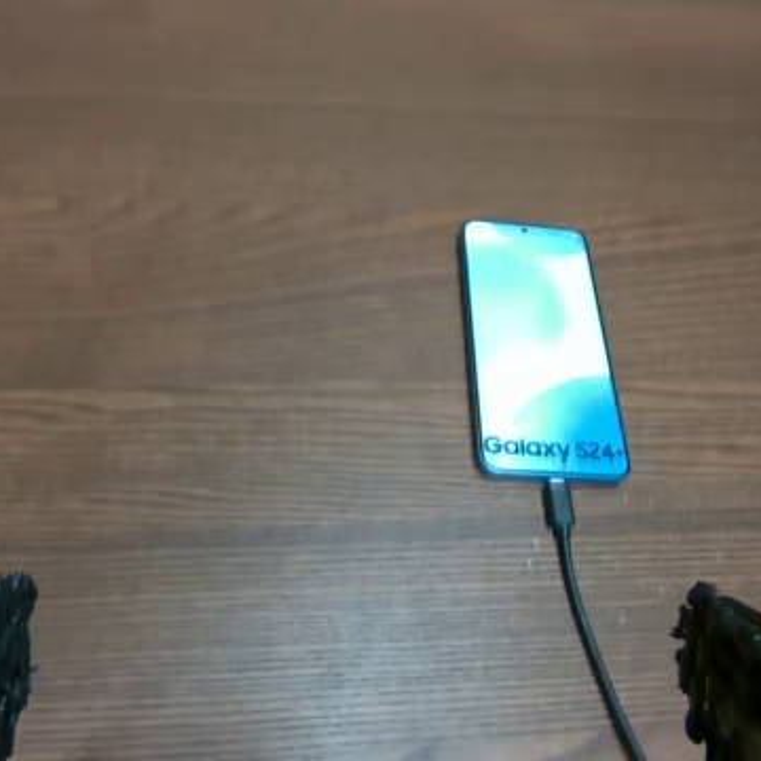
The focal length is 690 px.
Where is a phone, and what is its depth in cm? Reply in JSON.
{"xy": [542, 379], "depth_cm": 35.1}
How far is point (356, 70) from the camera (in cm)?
47.0
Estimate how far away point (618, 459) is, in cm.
33.3
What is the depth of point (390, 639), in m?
0.286
